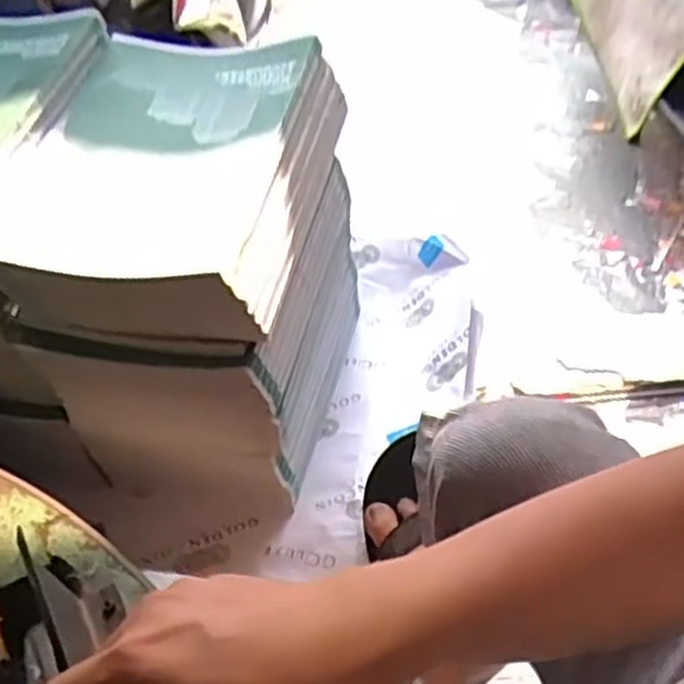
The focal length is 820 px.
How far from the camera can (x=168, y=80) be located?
0.82 meters

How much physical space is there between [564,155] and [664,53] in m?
0.43

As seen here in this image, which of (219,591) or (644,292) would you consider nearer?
(219,591)

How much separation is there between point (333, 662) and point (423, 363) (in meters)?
0.66

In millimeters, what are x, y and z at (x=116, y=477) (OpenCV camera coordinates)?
(-239, 150, 916)

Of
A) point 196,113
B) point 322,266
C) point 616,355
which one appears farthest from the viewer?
point 616,355

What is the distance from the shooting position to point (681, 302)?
1650 millimetres

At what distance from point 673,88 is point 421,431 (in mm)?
1495

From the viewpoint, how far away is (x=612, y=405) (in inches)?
61.61

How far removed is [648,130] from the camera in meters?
1.90

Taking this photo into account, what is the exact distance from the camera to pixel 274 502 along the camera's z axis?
87.3cm

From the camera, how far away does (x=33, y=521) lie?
1.979 ft

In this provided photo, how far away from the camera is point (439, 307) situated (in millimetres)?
997

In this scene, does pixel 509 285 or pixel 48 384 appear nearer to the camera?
pixel 48 384

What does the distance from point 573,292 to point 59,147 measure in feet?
4.07

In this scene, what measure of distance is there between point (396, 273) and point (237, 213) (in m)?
0.40

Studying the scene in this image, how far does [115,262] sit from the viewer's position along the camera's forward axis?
0.69 meters

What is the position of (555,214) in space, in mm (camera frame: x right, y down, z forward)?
(504, -292, 1942)

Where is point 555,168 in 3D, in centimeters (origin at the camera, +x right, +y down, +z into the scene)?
(53.6, -42.4, 207.7)

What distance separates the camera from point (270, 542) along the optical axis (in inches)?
34.09

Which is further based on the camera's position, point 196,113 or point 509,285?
point 509,285

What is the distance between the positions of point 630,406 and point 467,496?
116.1cm

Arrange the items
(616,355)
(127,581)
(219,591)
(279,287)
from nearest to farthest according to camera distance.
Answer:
1. (219,591)
2. (127,581)
3. (279,287)
4. (616,355)
